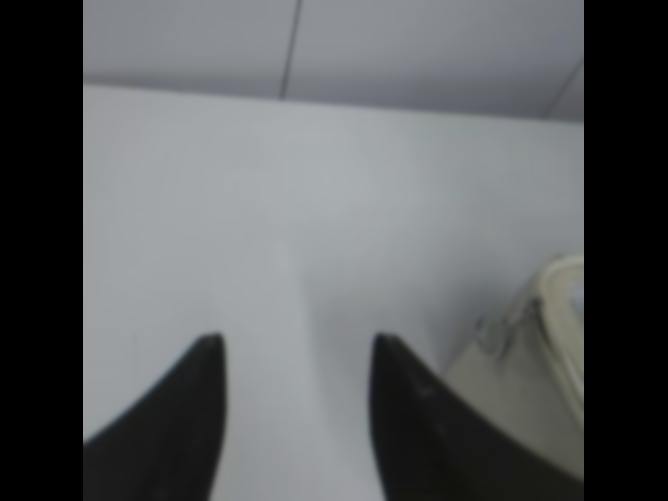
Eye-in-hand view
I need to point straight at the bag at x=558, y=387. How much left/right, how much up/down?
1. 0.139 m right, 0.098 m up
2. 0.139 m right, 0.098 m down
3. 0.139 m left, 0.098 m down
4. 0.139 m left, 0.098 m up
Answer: 2.
